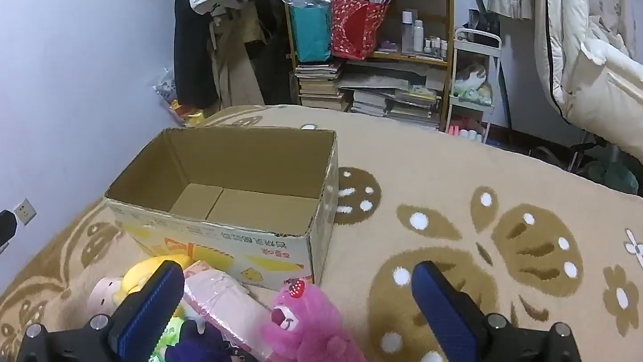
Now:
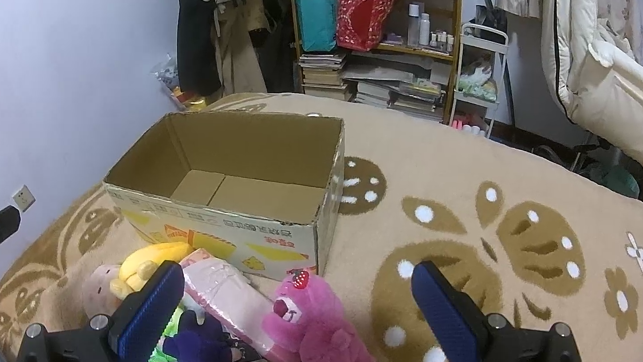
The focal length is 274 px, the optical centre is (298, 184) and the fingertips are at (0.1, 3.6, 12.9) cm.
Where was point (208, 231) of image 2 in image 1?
[207, 244]
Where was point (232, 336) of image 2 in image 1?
[232, 345]
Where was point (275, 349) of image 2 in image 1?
[274, 356]
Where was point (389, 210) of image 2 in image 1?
[384, 218]
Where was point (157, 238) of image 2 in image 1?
[158, 251]
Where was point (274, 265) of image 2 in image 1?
[271, 275]
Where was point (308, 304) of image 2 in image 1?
[305, 312]
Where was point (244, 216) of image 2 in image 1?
[241, 229]
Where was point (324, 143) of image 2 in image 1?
[317, 156]
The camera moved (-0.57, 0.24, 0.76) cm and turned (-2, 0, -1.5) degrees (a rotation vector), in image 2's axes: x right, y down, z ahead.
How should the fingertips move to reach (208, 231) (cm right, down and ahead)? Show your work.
In image 1: (207, 244)
Lens distortion: small
Corrected for the turn = (207, 244) rotated by (2, 0, 1.5) degrees = (206, 232)
Disparity in x = 206 − 208 = -2 px, too small to triangulate
Estimated depth ≈ 24.2 cm
Right of the camera ≈ -8.3 cm
Down from the camera ≈ 4.4 cm
From the fingertips = (right, down, depth) − fingertips = (-8.3, 4.4, 24.2) − (0.1, 3.6, 12.9) = (-8.4, 0.8, 11.3) cm
Would closing now pinch that exact spot? no
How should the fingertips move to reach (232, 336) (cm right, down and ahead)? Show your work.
In image 1: (232, 345)
Lens distortion: too large to triangulate
Estimated depth ≈ 20.6 cm
Right of the camera ≈ -5.7 cm
Down from the camera ≈ 13.2 cm
From the fingertips = (right, down, depth) − fingertips = (-5.7, 13.2, 20.6) − (0.1, 3.6, 12.9) = (-5.8, 9.6, 7.7) cm
Would closing now pinch that exact spot? no
